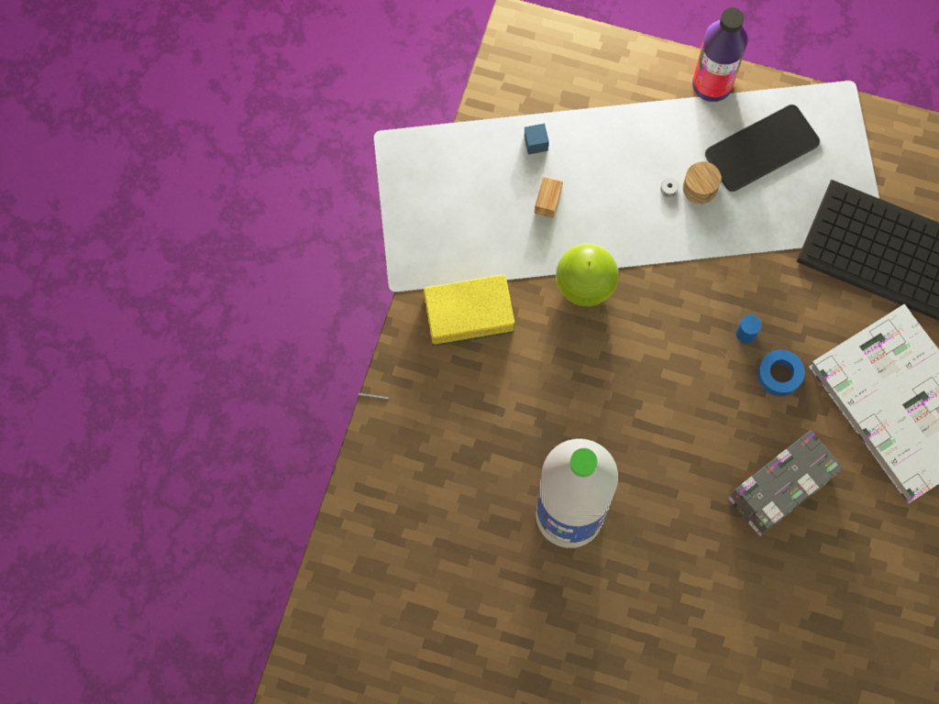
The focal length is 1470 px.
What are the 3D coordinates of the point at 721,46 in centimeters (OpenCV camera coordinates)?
(33.4, -40.5, 195.4)

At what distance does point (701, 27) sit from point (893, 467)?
4.565 feet

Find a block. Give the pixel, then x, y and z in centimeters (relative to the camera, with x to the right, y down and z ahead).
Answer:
[548, 197], at (10.9, -21.2, 202.0)

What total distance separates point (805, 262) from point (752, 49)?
113.3 cm

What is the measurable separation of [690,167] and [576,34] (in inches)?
10.75

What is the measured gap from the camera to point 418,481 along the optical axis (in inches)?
76.17

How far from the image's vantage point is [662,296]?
200.5 centimetres

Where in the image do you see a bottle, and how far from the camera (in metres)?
(720,57), 1.966 metres

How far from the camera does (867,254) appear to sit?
2002 millimetres

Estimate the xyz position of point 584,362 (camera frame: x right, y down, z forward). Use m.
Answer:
(0.155, 0.014, 1.979)

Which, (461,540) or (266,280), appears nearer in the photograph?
(461,540)

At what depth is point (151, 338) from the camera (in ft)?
9.348

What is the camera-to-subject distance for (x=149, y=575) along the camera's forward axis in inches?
106.87

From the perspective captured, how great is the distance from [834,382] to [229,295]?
1.339 m

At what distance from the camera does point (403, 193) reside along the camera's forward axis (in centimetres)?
205.3

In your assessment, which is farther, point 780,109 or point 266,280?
point 266,280

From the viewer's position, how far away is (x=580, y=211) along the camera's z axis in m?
2.042

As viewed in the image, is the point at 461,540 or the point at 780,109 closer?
the point at 461,540

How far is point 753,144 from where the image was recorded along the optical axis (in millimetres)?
2059
